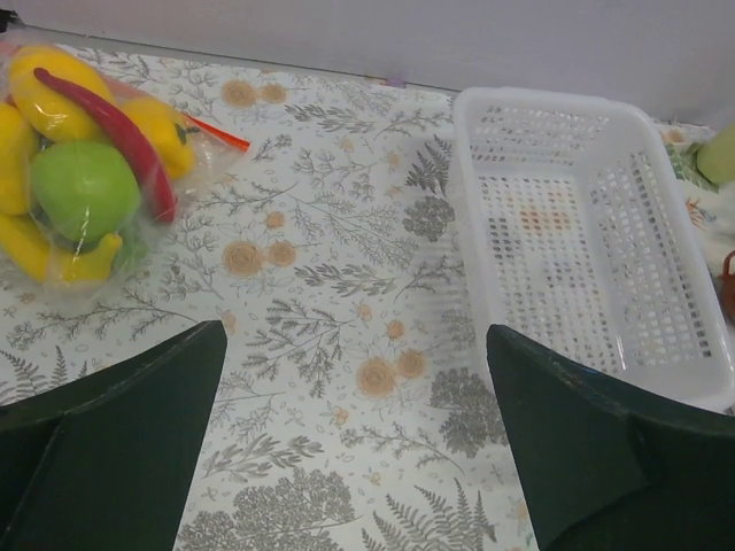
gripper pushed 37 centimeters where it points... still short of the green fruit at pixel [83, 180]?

No.

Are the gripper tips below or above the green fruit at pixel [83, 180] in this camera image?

Below.

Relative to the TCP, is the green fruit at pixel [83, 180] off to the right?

No.

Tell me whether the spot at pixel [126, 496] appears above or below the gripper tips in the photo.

Below.

